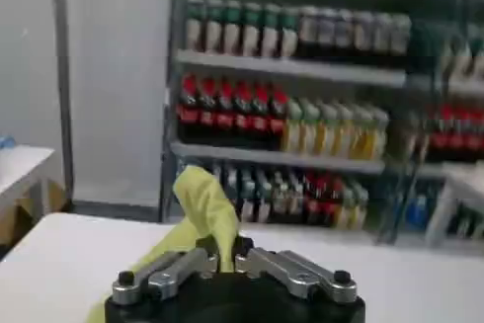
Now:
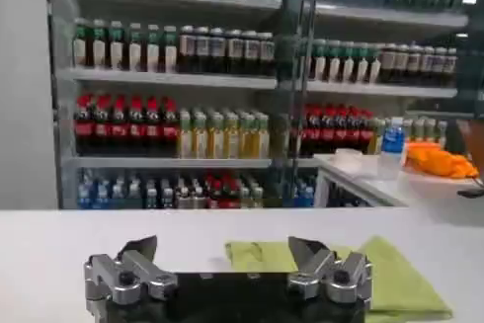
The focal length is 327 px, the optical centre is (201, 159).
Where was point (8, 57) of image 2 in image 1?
[107, 29]
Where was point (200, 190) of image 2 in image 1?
[300, 188]
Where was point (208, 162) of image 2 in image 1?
[314, 161]
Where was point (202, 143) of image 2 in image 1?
[311, 140]
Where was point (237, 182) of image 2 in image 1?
[340, 183]
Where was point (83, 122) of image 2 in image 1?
[190, 109]
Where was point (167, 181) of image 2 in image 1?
[263, 173]
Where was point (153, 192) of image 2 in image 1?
[251, 185]
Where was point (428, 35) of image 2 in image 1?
out of view
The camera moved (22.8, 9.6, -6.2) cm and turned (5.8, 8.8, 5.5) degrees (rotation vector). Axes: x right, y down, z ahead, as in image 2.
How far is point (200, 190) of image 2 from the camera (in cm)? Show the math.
Same point in image 1: (300, 188)
Lens distortion: small
With the camera's turn undone = (300, 188) rotated by (-5.8, -8.8, -5.5) degrees = (252, 213)
Parallax in x = 252 − 200 = 52 px
Pixels from centre = 252 − 201 = 51 px
Depth = (focal length × move right − pixels from centre × move ahead) ÷ parallax = (327 × 22.8 − 51 × (-6.2)) ÷ 52 = (7455.6 − (-316.2)) ÷ 52 = 7771.8 ÷ 52 = 149.5 cm
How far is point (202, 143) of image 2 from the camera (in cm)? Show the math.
Same point in image 1: (311, 140)
Lens distortion: small
With the camera's turn undone = (311, 140) rotated by (-5.8, -8.8, -5.5) degrees = (257, 166)
Parallax in x = 257 − 202 = 55 px
Pixels from centre = 257 − 201 = 56 px
Depth = (focal length × move right − pixels from centre × move ahead) ÷ parallax = (327 × 22.8 − 56 × (-6.2)) ÷ 55 = (7455.6 − (-347.2)) ÷ 55 = 7802.8 ÷ 55 = 141.9 cm
